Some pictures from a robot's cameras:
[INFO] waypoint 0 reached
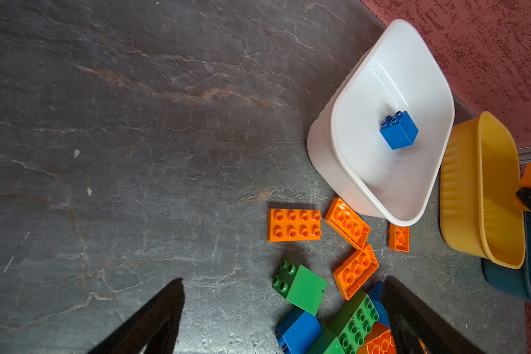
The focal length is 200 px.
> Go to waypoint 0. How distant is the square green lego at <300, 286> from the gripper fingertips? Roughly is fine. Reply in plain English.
About 11 centimeters.
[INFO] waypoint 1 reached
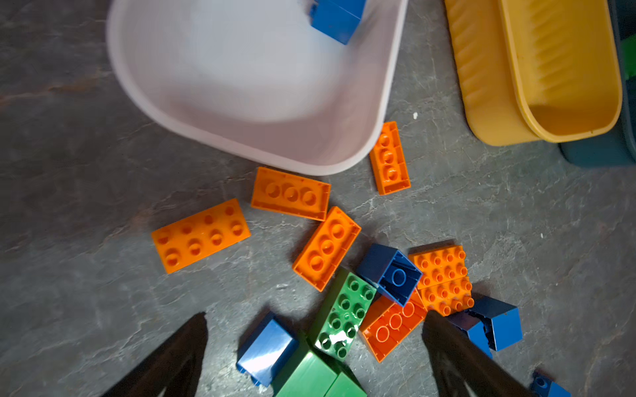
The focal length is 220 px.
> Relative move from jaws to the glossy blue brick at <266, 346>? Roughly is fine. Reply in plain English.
Head 4 centimeters left, 9 centimeters down and 5 centimeters forward.
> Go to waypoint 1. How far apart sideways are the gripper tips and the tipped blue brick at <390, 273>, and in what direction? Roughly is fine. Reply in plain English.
Just about 6 centimeters right.
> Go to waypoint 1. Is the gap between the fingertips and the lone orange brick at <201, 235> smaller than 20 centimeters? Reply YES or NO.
YES.
